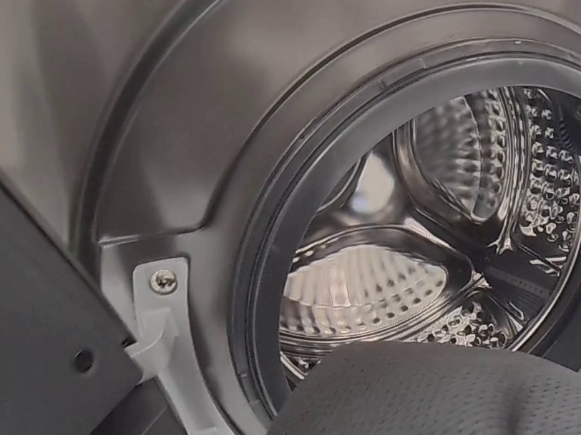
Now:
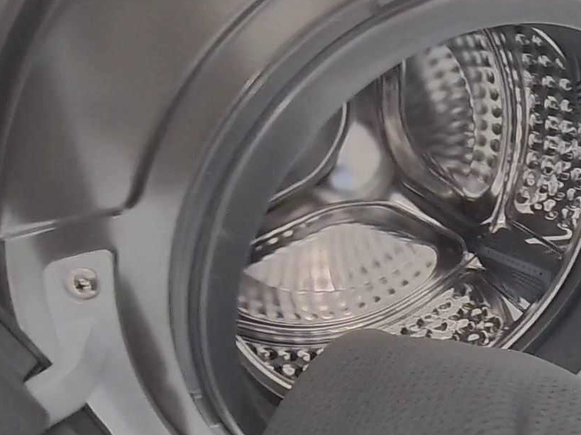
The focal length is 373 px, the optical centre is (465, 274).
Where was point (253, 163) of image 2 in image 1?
[300, 196]
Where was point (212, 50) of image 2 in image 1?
[271, 114]
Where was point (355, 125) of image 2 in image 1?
[372, 155]
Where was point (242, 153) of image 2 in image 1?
[292, 189]
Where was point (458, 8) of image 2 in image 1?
[450, 79]
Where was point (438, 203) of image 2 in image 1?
[447, 226]
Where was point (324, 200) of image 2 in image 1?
[343, 223]
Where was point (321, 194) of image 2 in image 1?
[341, 217]
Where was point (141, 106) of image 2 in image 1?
[218, 153]
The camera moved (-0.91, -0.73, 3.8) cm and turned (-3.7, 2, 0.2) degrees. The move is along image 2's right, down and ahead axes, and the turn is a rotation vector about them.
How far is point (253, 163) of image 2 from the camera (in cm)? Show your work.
In image 1: (300, 196)
Lens distortion: too large to triangulate
Depth: about 9.7 cm
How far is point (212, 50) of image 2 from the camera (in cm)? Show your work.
In image 1: (271, 114)
Lens distortion: too large to triangulate
Depth: about 7.8 cm
